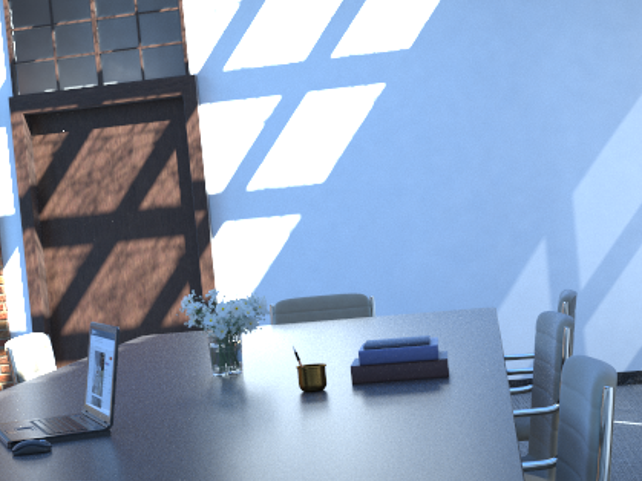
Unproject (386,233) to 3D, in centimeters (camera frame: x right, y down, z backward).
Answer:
(46, -5, -960)

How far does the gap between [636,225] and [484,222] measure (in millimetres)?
1006

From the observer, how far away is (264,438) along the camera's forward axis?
3243mm

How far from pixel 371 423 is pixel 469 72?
643 cm

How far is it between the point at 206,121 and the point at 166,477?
704cm

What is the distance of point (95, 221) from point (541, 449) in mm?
5738

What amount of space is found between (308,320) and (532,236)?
2.80 metres

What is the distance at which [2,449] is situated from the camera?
11.2 feet

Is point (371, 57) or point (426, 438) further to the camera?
point (371, 57)

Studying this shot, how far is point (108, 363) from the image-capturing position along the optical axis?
142 inches

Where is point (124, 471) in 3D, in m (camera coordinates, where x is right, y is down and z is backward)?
(-0.43, 0.51, -2.95)

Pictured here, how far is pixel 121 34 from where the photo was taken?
31.9ft

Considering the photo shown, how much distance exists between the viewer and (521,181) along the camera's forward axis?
31.1ft

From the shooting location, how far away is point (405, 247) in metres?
9.59

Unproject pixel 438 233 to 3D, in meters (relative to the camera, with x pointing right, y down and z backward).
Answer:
(0.81, -0.04, -9.56)

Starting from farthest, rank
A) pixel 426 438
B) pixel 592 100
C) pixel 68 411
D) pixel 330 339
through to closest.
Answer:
pixel 592 100
pixel 330 339
pixel 68 411
pixel 426 438

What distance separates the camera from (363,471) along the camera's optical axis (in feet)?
8.94

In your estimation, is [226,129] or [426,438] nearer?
[426,438]

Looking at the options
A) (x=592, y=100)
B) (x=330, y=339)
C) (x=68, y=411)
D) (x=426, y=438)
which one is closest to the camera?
(x=426, y=438)

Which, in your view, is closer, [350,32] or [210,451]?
[210,451]

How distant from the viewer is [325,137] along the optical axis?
31.6 ft

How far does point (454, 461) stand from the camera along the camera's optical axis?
2.75 m

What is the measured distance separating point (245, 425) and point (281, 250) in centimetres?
621
